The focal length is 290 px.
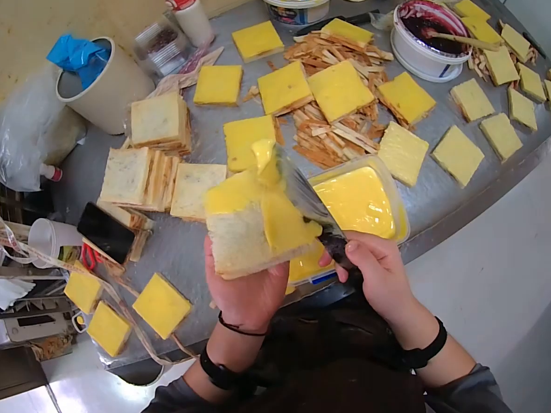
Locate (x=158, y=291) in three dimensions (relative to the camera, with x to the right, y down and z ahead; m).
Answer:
(-0.246, 0.180, 0.554)

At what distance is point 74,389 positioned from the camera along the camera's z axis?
127.4 cm

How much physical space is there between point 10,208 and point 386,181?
95.8cm

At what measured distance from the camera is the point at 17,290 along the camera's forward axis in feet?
1.658

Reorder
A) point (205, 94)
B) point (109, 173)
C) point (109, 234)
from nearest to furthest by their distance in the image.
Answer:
1. point (109, 173)
2. point (205, 94)
3. point (109, 234)

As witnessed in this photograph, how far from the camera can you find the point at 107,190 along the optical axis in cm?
49.5

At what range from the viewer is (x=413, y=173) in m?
0.543

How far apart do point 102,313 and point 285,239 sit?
0.552 meters

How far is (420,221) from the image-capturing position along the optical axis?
1.784 feet

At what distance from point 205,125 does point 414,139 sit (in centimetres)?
46.7

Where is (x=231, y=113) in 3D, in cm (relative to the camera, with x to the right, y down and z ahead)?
(-9.9, -21.7, 63.7)

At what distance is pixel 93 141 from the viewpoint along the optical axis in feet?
2.210

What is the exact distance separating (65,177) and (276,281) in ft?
2.362

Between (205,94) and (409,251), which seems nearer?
(409,251)

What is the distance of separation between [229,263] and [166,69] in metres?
0.627

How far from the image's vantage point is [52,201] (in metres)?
0.660

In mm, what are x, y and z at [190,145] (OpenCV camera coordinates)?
(-194, -142, 635)

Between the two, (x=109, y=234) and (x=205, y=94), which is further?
(x=109, y=234)

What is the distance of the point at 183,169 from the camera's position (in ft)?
1.818

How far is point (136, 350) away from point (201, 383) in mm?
349

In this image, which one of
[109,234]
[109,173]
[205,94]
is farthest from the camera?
[109,234]

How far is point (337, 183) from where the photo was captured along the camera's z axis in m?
0.537
